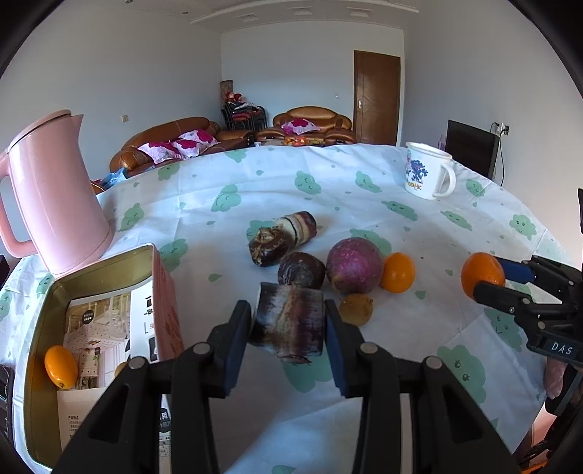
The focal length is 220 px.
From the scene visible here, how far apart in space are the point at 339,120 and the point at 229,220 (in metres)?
3.783

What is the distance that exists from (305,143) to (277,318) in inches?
83.48

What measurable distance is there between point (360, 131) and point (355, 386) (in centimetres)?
448.9

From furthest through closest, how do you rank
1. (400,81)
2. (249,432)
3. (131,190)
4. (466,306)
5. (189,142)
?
(400,81), (189,142), (131,190), (466,306), (249,432)

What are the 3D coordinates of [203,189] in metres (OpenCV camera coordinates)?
(-0.149, -0.083, 0.357)

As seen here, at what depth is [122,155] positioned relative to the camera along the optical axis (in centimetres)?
178.3

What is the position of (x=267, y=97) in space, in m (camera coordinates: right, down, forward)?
(-0.435, -2.710, 3.692)

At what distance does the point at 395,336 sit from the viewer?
5.93 inches

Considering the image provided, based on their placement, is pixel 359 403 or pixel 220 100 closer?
pixel 359 403

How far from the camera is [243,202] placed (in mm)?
343

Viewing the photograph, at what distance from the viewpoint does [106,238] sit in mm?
256

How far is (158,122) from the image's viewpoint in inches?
94.86

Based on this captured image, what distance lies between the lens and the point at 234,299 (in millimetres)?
186

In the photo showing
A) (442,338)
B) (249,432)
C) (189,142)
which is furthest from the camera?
(189,142)

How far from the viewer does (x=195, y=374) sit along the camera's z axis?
5.9 centimetres

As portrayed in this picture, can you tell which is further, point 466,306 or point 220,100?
point 220,100

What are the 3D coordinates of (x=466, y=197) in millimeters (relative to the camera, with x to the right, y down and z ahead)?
(371, -89, 359)

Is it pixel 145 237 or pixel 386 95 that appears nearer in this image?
pixel 145 237

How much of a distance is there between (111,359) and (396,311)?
0.253 meters

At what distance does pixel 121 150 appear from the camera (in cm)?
187.9

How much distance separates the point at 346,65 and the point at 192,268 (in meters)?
4.467

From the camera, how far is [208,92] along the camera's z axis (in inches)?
129.12

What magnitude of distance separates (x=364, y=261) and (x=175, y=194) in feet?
1.055
